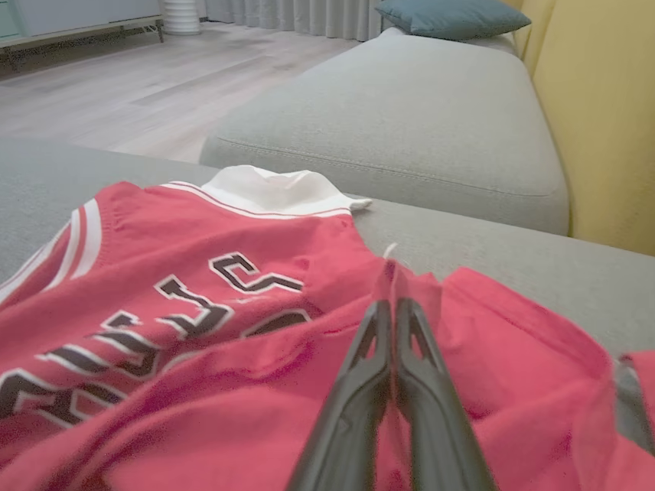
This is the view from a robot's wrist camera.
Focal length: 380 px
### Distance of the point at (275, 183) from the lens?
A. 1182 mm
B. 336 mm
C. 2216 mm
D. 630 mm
B. 336 mm

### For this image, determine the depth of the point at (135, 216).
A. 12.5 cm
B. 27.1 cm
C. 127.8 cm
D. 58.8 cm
B. 27.1 cm

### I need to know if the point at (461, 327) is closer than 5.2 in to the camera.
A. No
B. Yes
A. No

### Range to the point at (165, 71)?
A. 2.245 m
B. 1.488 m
A. 2.245 m

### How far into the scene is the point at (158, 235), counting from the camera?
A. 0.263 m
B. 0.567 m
A. 0.263 m

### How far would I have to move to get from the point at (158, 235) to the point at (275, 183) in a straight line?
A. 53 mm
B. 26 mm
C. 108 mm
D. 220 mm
C. 108 mm

